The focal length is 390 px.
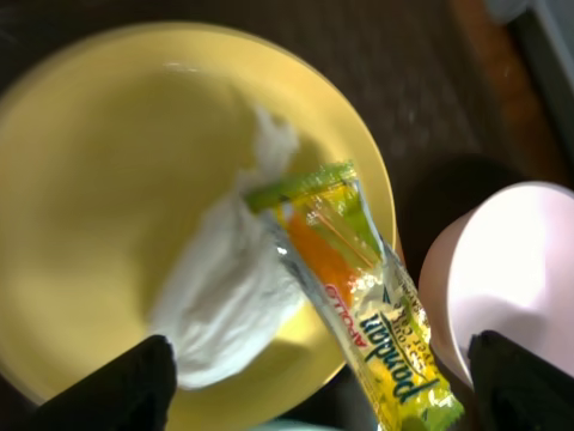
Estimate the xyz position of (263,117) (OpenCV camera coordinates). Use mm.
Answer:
(-12, -52, 210)

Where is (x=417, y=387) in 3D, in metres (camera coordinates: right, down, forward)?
(0.057, 0.075, 0.164)

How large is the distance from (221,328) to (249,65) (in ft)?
0.424

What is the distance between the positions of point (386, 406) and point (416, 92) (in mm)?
180

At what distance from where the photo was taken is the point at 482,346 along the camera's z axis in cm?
8.1

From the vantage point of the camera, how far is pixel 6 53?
0.616 feet

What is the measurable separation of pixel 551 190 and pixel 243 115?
17.0cm

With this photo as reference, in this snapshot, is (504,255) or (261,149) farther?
(504,255)

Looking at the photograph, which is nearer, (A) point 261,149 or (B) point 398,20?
(A) point 261,149

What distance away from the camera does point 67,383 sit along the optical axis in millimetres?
171

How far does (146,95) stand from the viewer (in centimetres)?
19.8

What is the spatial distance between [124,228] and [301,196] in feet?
0.279

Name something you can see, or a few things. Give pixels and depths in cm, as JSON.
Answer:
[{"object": "green-yellow-orange wrapper", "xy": [365, 298], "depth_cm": 17.4}, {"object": "yellow plate", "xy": [89, 205], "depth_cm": 18.7}]

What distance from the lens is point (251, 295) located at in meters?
0.169

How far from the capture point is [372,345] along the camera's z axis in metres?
0.168

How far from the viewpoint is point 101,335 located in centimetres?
17.8

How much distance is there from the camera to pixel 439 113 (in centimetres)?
24.0

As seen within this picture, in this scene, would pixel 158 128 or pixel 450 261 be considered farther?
pixel 158 128
